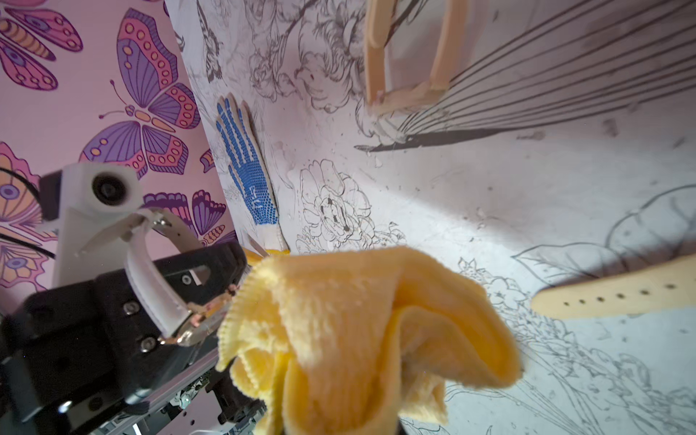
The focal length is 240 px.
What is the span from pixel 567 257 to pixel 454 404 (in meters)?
0.164

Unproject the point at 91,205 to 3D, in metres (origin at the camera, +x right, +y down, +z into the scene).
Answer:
(-0.155, -0.004, 0.151)

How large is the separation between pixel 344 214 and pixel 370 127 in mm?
82

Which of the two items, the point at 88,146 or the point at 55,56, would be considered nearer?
the point at 55,56

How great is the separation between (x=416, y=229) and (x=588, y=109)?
0.099 meters

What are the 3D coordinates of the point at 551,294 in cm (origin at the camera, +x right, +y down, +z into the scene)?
(10.1, 3.7, 11.7)

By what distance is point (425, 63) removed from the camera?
12.5cm

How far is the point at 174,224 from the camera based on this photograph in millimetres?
140

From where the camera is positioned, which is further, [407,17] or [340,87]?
[340,87]

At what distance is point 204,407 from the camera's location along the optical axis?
0.354m

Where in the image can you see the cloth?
(358, 320)

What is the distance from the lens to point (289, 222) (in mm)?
323

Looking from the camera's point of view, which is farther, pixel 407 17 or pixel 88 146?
pixel 88 146

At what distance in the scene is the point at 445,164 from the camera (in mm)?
136

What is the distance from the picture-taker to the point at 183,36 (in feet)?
1.181

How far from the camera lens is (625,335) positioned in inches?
4.13

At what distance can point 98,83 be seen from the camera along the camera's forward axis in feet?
1.315

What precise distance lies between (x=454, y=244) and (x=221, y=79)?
331 mm

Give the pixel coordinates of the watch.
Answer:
[150, 288]
